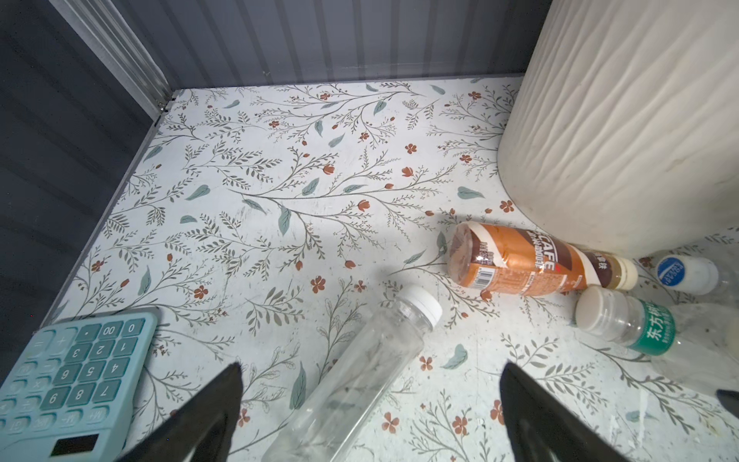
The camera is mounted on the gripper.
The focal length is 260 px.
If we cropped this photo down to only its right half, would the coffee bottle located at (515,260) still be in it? yes
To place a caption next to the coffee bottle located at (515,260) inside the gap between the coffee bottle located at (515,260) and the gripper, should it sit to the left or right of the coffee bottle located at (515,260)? left
